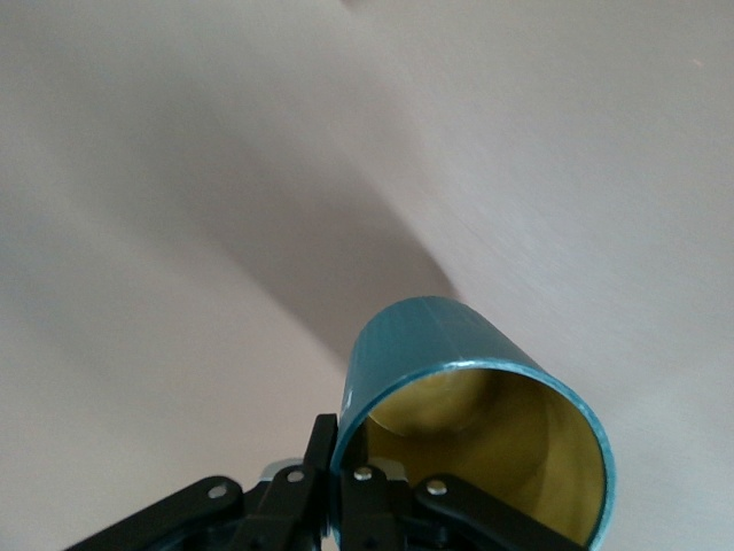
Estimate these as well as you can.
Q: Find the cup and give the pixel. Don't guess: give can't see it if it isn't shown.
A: (477, 403)
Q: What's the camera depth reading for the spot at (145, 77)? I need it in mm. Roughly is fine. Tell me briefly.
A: 224 mm from the camera.
